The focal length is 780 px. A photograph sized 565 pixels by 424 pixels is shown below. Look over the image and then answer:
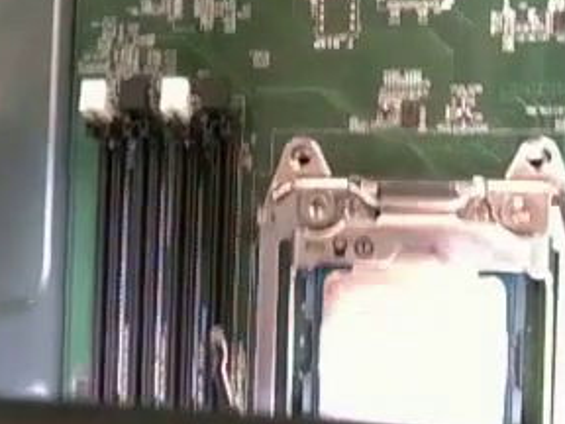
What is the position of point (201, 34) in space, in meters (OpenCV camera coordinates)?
(-0.022, -0.046, 0.202)

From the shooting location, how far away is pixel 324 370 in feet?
0.611

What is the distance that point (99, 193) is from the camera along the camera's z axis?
0.199 meters

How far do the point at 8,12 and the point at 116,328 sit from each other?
0.271ft

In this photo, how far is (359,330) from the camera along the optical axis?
18.5 cm

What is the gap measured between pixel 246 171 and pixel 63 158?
4.9cm

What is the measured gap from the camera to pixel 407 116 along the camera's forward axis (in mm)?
193

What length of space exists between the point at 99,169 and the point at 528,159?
10.6 cm

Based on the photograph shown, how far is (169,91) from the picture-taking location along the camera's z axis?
0.184m

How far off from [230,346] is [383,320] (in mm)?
39

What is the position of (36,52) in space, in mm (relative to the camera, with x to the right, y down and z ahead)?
(-62, -40, 191)

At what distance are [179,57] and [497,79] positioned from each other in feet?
0.259

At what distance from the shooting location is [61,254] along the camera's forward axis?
200 millimetres

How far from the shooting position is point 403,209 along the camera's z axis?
18.7 cm

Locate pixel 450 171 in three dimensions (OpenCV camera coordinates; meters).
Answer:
(0.040, -0.009, 0.193)

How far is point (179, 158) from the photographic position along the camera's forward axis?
0.196 meters

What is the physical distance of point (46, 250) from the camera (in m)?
0.196
